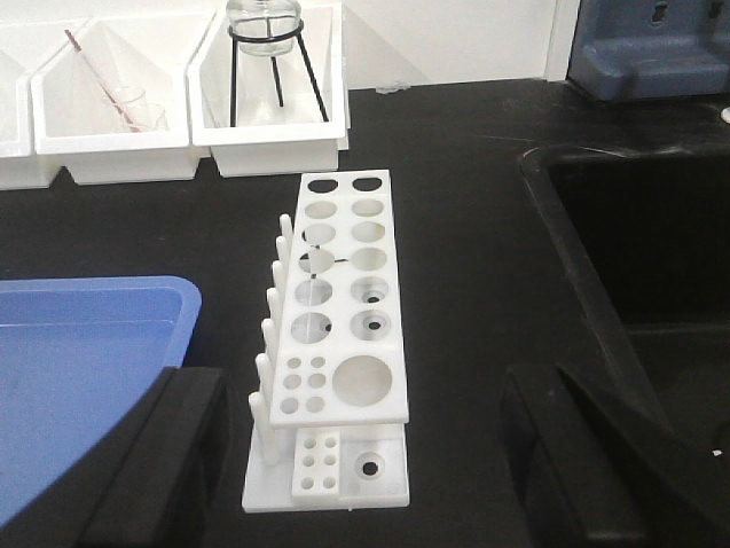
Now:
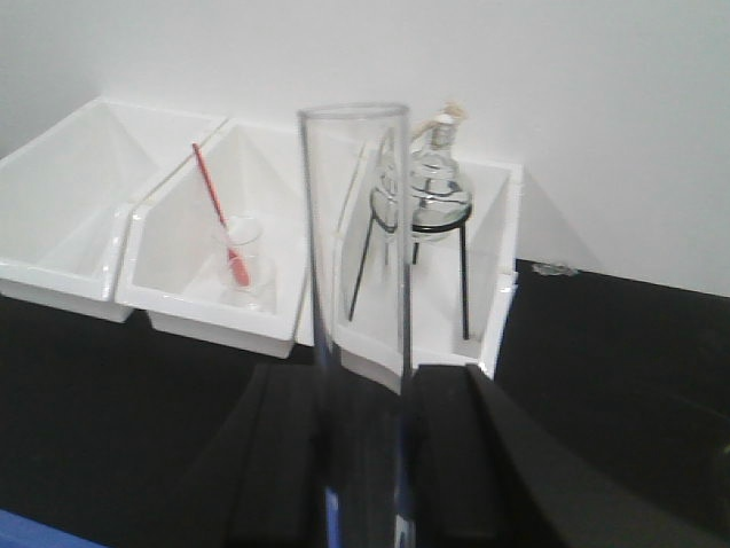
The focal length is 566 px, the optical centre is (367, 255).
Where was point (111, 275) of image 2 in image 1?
[27, 133]
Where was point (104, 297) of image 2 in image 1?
[27, 152]
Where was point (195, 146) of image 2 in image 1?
[68, 32]
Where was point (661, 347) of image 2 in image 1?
[475, 115]
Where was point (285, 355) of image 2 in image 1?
[193, 175]
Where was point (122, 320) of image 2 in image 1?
[48, 183]
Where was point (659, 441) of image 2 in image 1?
[476, 161]
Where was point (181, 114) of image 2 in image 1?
[49, 22]
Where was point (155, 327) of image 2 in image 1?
[78, 182]
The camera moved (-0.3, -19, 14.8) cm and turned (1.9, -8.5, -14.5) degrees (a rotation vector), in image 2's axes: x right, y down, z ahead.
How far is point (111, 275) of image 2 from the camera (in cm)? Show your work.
Match in image 1: (27, 133)
Lens distortion: small
Corrected for the turn = (27, 133) rotated by (-1.9, 8.5, 14.5) degrees = (169, 95)
Parallax in y = 95 - 275 = -180 px
Pixels from centre = 95 - 255 = -160 px
Depth = (focal length * move down - pixels from centre * move ahead) / parallax = (566 * (-19) - (-160) * 14.8) / (-180) = (-10754 - (-2368)) / (-180) = -8386 / (-180) = 46.6 cm
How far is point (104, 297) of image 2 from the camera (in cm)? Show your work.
Match in image 1: (27, 152)
Lens distortion: small
Corrected for the turn = (27, 152) rotated by (-1.9, 8.5, 14.5) degrees = (164, 112)
Parallax in y = 112 - 297 = -185 px
Pixels from centre = 112 - 255 = -143 px
Depth = (focal length * move down - pixels from centre * move ahead) / parallax = (566 * (-19) - (-143) * 14.8) / (-185) = (-10754 - (-2116.4)) / (-185) = -8637.6 / (-185) = 46.7 cm
